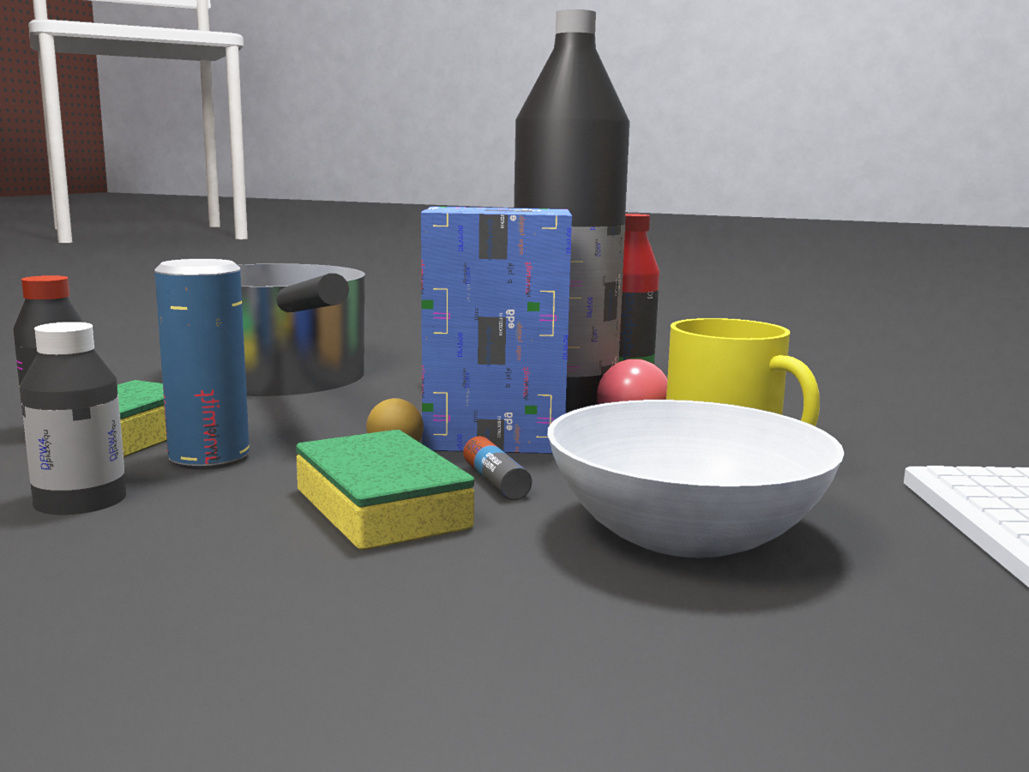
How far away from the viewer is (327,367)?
831mm

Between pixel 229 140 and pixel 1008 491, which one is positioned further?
pixel 229 140

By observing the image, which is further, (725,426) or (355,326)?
(355,326)

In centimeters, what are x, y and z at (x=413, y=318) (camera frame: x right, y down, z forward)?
(-12.9, -8.6, 120.6)

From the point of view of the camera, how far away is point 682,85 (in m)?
3.468

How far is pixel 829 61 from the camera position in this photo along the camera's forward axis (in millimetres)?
3294

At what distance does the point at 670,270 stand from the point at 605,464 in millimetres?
1253

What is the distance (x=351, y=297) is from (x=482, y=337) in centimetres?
23.2

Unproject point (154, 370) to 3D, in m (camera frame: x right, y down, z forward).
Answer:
(-0.342, -0.014, 0.896)

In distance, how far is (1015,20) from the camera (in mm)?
3091

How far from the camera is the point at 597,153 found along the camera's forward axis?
69.3cm

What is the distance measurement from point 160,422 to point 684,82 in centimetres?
314.2

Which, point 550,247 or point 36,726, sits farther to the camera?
point 550,247

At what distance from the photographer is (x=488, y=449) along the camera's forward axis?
2.000ft

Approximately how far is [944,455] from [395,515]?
1.373 feet

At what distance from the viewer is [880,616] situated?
440 millimetres

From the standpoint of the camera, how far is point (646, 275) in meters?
0.803
